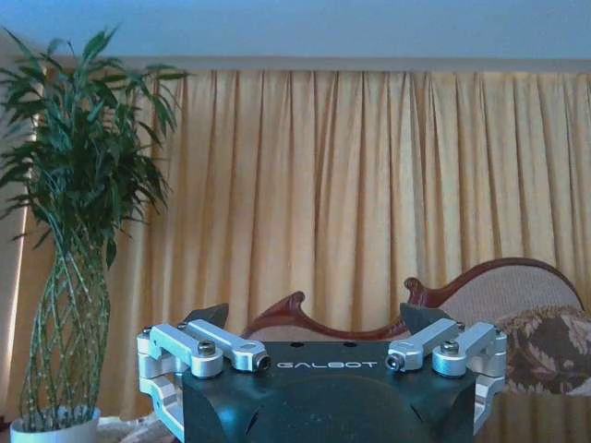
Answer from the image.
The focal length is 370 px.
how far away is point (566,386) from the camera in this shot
136.1 centimetres

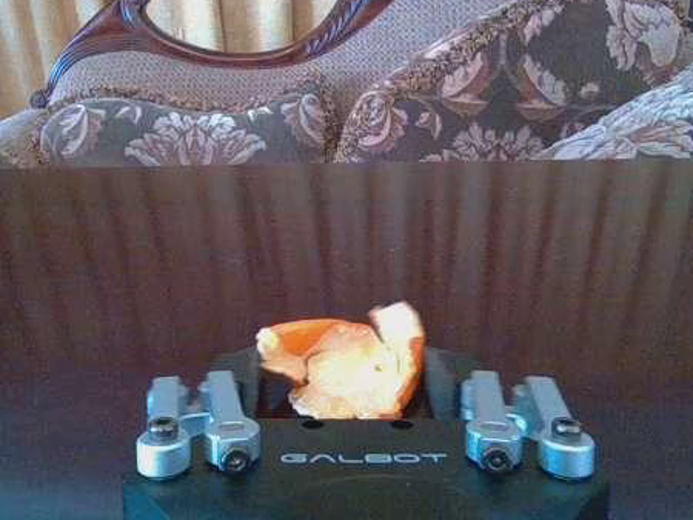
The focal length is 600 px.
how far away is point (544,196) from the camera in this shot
36.9 centimetres

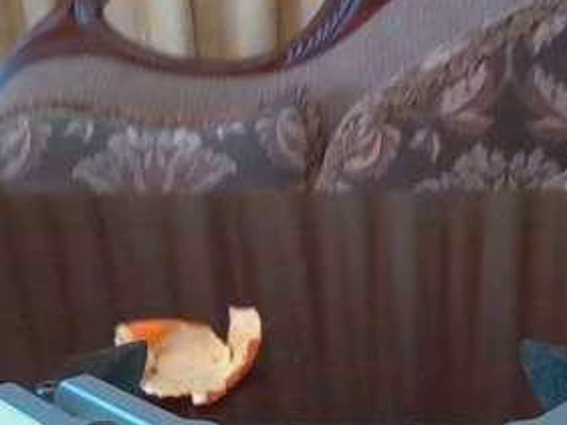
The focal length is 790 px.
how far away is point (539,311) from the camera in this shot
39.4 centimetres

